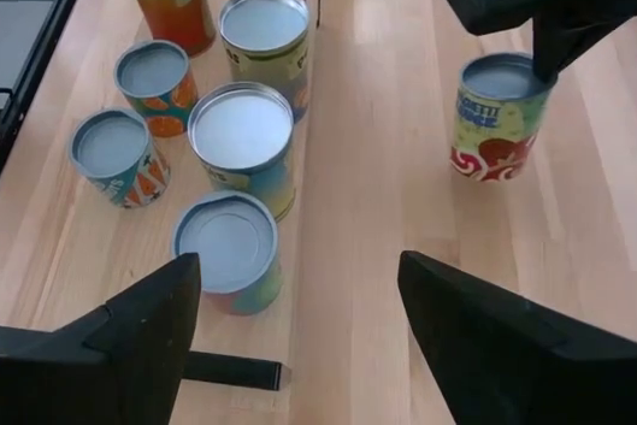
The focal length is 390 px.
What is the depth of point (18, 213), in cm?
39.8
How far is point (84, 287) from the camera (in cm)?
31.2
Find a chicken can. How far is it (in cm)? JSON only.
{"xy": [264, 16], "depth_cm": 29.1}
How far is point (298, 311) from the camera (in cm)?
33.8
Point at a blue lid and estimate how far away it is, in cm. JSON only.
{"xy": [226, 226], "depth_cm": 24.0}
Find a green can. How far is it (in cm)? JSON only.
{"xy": [502, 98], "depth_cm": 27.9}
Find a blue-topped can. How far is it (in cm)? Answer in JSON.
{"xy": [117, 159], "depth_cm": 30.0}
